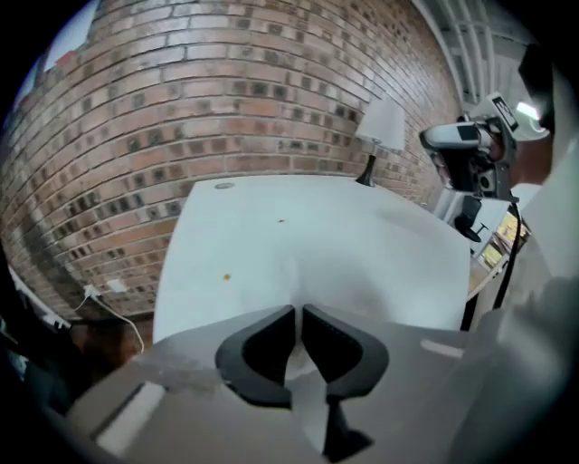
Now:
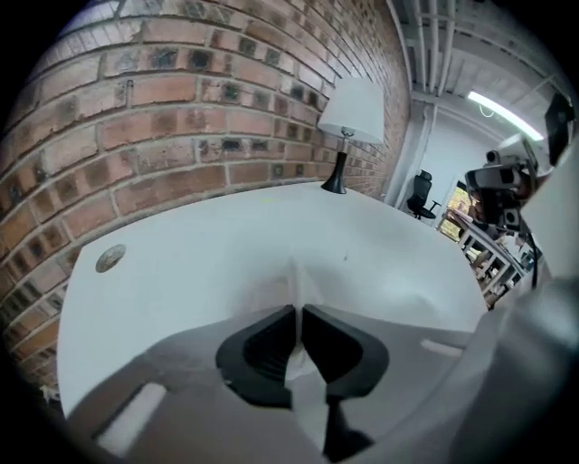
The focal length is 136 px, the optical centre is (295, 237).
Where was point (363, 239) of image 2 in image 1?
[366, 203]
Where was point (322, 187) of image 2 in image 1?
[356, 180]
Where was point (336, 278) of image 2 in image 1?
[340, 207]
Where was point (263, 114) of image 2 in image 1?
[316, 127]
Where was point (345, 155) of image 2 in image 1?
[374, 158]
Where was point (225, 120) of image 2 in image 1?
[293, 130]
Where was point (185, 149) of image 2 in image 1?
[270, 144]
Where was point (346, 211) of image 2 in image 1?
[365, 193]
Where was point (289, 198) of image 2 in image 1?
[328, 181]
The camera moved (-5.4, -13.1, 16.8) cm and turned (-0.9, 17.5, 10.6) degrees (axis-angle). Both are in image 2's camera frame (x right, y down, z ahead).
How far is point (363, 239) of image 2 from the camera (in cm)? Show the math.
Same point in image 1: (366, 203)
Lens distortion: too large to triangulate
Estimated depth ≈ 22.8 cm
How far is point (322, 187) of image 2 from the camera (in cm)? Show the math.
Same point in image 1: (356, 180)
Lens distortion: too large to triangulate
Estimated depth ≈ 47.1 cm
